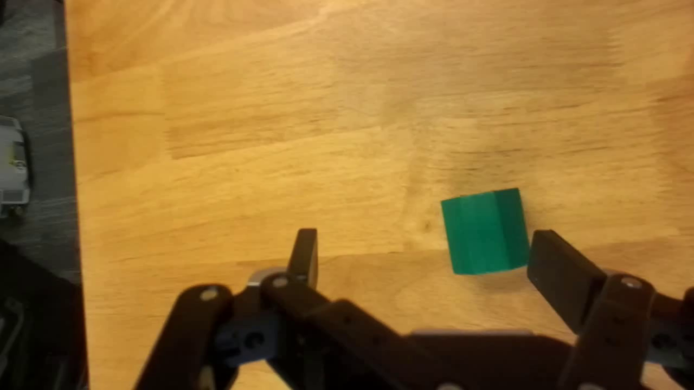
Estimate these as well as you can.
The 3D distance between the point at (81, 160) and the green block @ (485, 231) comes to 31cm.
The distance from the camera to the green block @ (485, 231) is 18cm.
The z-distance from the camera to the point at (483, 125) is 22cm.
